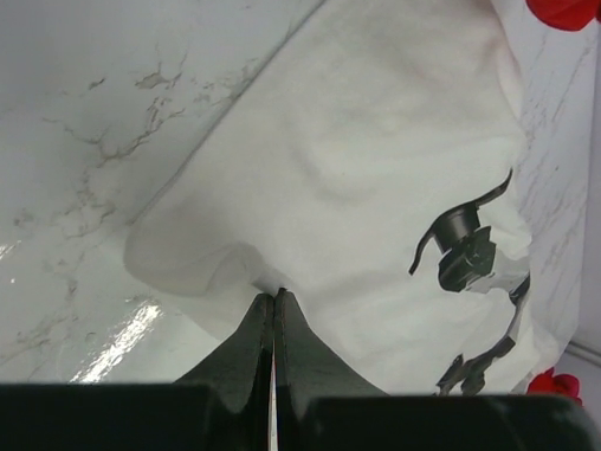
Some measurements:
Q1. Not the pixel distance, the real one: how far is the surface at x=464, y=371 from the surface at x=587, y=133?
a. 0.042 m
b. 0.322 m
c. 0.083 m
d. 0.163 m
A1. b

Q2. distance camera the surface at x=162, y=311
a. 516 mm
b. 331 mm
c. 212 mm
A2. c

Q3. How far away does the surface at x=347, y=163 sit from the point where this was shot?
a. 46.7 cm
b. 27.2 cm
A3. b

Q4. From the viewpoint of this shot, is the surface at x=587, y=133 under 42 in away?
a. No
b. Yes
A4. b

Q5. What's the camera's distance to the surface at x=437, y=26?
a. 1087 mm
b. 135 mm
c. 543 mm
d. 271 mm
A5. d

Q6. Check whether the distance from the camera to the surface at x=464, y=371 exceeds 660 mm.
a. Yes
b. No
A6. b

